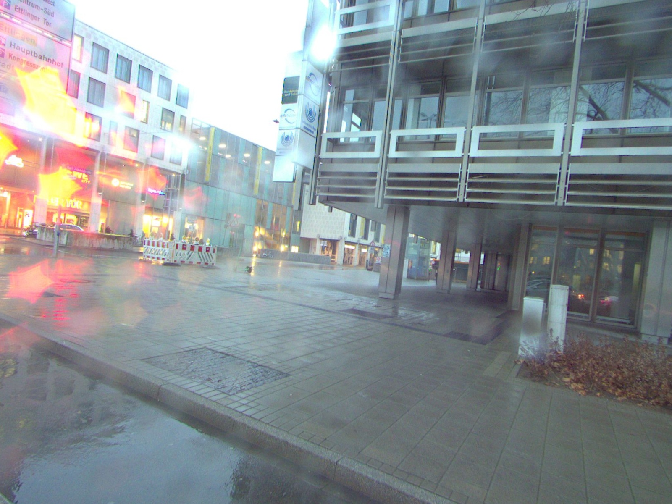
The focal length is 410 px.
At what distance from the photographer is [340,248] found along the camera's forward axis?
75152mm

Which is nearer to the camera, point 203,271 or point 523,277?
point 523,277

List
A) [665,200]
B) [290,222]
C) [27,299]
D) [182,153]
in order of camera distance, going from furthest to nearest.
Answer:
1. [290,222]
2. [182,153]
3. [665,200]
4. [27,299]

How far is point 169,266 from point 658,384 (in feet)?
60.1

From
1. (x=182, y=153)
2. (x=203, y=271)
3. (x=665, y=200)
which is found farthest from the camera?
(x=182, y=153)

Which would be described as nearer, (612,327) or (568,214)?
(568,214)

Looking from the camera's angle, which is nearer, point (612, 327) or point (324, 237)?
point (612, 327)

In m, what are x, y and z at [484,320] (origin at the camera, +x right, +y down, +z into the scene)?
(4.15, 1.82, 11.44)

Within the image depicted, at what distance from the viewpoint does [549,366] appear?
19.4ft

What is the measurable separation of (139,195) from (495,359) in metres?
50.3

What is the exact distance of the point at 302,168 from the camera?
1642cm

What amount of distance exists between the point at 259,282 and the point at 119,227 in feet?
140

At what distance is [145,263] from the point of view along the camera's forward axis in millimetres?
19812

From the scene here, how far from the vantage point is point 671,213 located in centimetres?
1023

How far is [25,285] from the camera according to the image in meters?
9.48

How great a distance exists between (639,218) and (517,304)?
489 cm

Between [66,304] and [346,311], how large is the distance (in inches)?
232

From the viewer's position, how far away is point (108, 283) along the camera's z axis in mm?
10691

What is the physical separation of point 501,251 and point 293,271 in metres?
14.5

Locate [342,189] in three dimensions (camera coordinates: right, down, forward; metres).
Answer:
(0.24, -2.12, 14.74)

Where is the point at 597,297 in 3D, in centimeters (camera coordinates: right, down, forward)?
(859, 145, 1348)

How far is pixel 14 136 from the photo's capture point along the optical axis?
1629 inches

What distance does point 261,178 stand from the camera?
2761 inches
